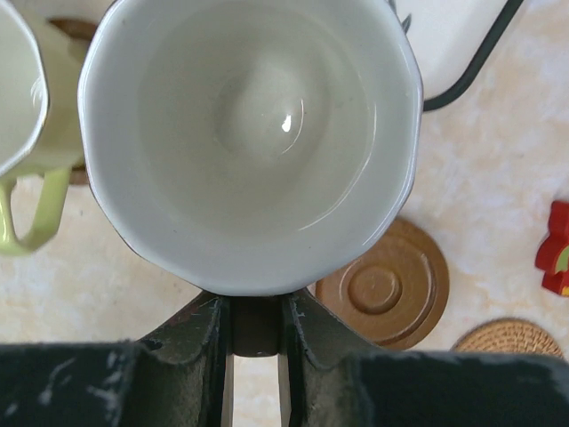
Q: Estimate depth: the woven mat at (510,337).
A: 0.306 m
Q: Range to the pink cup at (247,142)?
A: 0.122 m
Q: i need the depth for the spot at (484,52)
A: 0.259 m
